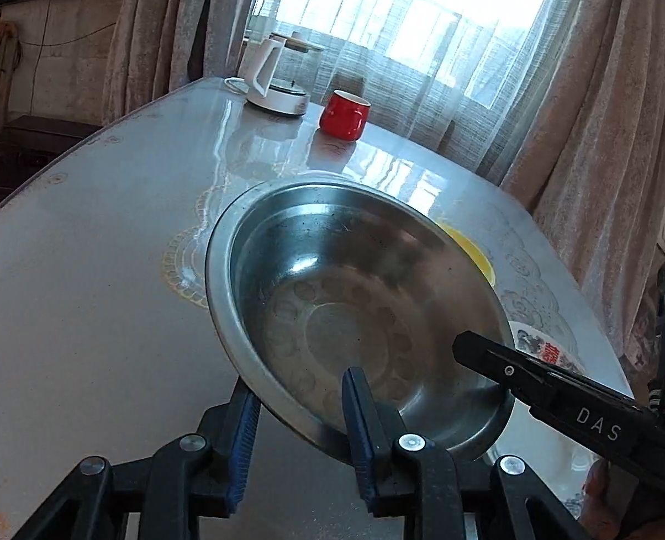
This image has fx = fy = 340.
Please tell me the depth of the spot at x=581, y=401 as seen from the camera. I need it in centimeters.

It's 9.2 cm away.

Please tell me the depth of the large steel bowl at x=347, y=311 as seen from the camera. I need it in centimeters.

It's 20.2 cm away.

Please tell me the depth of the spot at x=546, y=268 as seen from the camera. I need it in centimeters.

It's 60.7 cm away.

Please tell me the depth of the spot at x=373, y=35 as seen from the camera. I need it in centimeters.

It's 92.9 cm away.

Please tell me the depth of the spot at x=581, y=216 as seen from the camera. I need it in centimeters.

It's 90.7 cm away.

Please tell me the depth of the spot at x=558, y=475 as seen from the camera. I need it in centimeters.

It's 23.3 cm away.

